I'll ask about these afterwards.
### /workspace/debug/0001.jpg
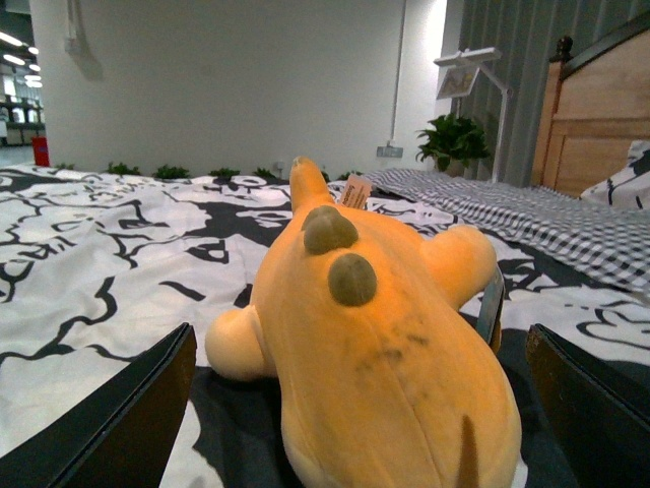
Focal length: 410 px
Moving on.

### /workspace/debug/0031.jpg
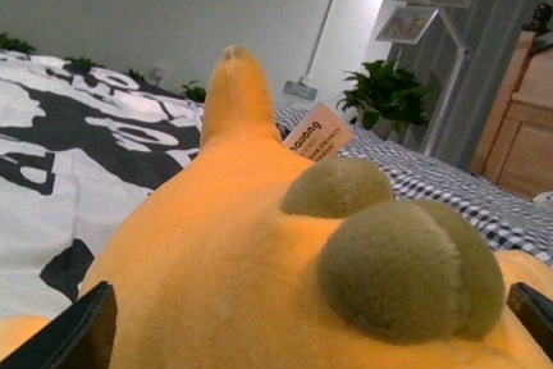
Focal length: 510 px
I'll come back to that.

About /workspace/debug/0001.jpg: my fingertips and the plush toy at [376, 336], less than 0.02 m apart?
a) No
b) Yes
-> a)
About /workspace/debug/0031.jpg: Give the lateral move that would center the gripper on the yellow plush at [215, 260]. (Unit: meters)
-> Left by 0.017 m
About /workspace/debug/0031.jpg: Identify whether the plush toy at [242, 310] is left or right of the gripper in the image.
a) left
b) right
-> a)
